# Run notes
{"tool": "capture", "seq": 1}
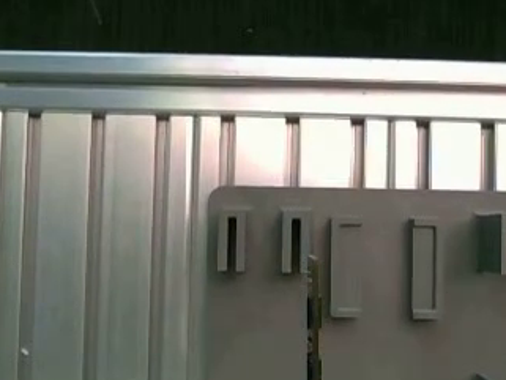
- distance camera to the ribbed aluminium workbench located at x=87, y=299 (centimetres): 38
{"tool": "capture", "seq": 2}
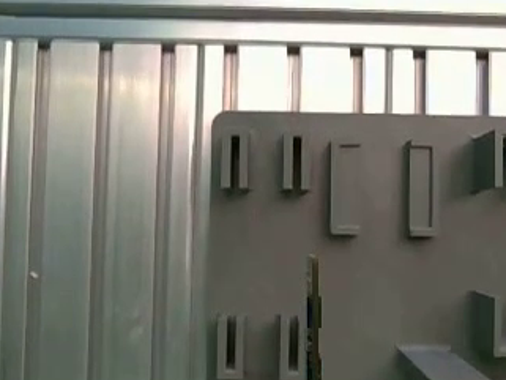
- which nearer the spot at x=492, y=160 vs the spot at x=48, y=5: spot at x=492, y=160
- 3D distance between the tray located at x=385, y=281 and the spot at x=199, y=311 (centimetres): 11
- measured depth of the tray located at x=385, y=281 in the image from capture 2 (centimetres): 37
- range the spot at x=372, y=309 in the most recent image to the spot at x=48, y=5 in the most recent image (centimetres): 28
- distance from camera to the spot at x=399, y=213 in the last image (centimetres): 38
